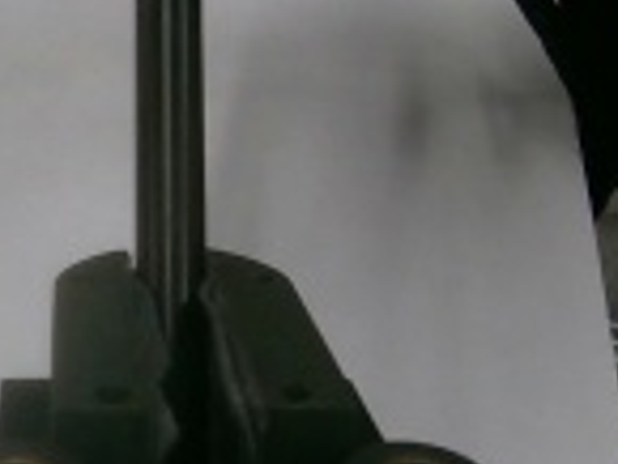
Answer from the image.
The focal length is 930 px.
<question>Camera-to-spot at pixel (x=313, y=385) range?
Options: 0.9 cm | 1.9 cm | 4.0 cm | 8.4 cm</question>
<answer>8.4 cm</answer>
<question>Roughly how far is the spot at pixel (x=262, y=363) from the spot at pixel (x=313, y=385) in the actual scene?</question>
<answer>0.5 cm</answer>
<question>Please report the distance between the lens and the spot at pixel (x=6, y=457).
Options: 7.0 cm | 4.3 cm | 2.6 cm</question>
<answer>7.0 cm</answer>
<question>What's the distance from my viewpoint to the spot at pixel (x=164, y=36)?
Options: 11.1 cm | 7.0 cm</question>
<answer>11.1 cm</answer>
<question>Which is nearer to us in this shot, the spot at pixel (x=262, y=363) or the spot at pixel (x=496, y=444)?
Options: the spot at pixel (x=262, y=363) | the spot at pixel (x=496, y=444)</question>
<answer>the spot at pixel (x=262, y=363)</answer>
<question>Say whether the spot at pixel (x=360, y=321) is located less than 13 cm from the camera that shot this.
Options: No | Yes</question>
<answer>No</answer>
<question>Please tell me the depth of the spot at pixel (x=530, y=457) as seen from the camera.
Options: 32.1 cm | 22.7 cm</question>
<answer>22.7 cm</answer>
